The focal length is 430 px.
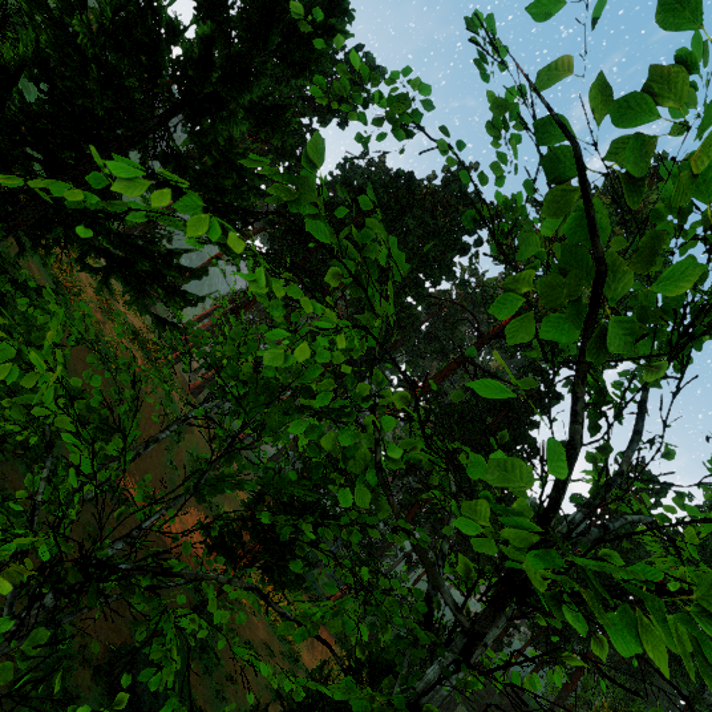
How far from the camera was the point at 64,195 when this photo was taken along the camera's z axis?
350cm

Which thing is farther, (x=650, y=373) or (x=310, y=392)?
(x=310, y=392)

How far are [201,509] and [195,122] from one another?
72.9 feet

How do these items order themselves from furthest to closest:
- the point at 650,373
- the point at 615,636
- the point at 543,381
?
the point at 543,381 > the point at 615,636 > the point at 650,373

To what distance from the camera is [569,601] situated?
12.1ft

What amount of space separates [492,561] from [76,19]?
53.4m

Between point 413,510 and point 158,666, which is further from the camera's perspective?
point 413,510

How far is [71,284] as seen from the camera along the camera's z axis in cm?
2014

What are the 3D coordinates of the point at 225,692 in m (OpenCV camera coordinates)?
(-4.51, 11.58, 14.59)

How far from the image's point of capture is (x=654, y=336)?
4.42 m

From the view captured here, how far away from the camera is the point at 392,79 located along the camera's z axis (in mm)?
5593

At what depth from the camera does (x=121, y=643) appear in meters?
11.8

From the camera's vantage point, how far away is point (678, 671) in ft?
144

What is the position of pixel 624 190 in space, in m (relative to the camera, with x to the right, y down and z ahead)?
(1.80, -1.11, 2.86)

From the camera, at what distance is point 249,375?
507cm

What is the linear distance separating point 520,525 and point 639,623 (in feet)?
3.02

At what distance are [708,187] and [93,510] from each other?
18418mm

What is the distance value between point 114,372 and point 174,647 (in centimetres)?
2048

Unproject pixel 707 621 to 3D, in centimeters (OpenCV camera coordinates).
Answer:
(247, 186, 300)

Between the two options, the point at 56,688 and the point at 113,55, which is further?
the point at 113,55

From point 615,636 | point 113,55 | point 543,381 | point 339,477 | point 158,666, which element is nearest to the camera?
point 615,636

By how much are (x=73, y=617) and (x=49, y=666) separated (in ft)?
18.6

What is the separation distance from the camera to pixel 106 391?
781 inches
